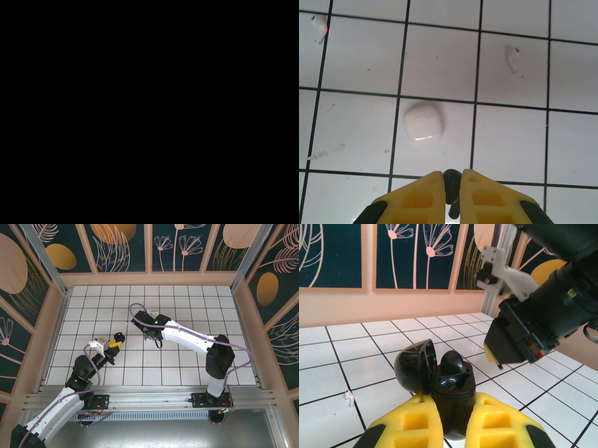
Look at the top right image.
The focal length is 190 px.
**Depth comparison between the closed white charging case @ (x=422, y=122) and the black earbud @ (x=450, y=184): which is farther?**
The closed white charging case

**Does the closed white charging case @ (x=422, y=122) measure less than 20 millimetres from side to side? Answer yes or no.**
No

